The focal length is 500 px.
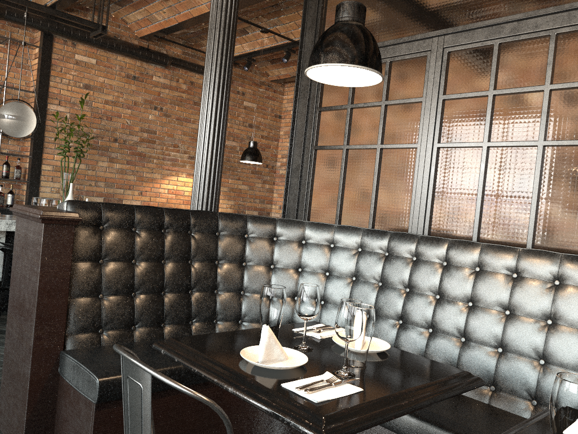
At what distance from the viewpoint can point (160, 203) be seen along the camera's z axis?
25.3 feet

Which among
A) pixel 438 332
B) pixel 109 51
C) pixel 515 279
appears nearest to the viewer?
pixel 515 279

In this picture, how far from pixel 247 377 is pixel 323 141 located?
2629 mm

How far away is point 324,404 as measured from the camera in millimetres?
1371

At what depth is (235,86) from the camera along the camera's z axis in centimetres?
849

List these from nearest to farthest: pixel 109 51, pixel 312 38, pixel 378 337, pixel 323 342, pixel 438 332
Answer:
pixel 323 342 < pixel 438 332 < pixel 378 337 < pixel 312 38 < pixel 109 51

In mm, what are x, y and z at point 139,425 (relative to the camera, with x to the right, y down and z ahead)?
(-390, 541, 1303)

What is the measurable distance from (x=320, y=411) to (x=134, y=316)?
160 centimetres

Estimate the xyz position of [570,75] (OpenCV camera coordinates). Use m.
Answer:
(1.48, -0.74, 2.62)

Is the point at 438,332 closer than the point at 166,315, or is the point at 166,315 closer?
the point at 438,332

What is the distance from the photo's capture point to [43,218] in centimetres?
224

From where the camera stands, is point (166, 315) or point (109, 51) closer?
point (166, 315)

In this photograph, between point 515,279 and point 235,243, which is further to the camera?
point 235,243

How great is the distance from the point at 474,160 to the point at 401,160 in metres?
0.52

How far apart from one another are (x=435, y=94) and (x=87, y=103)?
526 cm

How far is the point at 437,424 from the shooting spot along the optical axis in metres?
1.94

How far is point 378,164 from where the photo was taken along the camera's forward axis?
137 inches

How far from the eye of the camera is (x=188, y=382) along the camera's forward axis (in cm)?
234

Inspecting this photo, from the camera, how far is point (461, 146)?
3.03m

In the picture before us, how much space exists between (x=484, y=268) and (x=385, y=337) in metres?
0.65

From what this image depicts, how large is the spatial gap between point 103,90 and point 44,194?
5.41 ft

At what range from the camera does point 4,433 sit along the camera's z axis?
2505mm

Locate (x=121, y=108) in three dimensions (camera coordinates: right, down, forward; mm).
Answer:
(-2411, -1560, 7186)
